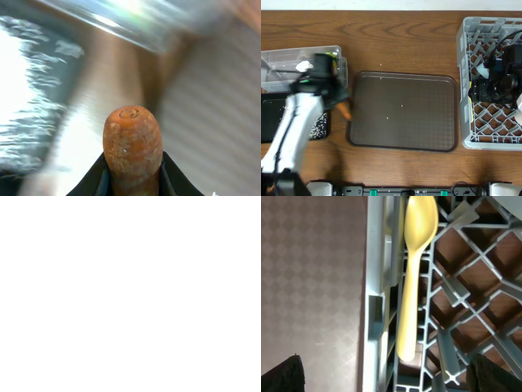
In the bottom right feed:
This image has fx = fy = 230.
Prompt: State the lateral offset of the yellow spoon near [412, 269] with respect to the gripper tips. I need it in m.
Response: My estimate is 0.026m right.

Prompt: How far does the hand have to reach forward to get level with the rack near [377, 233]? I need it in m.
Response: Around 0.065m to go.

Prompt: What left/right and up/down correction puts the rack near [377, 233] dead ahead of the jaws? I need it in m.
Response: Needs 0.003m left and 0.045m up to point at the rack near [377, 233].

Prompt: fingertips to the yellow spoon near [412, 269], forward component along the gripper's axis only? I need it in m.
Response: It's 0.125m.

